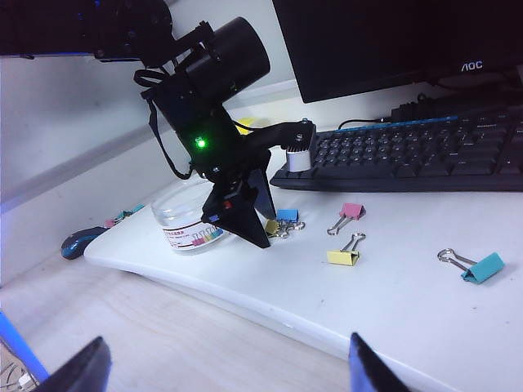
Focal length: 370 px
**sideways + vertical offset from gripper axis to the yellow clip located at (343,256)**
Right: 7.6 cm, down: 14.4 cm

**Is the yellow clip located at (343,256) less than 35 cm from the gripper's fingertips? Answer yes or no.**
Yes

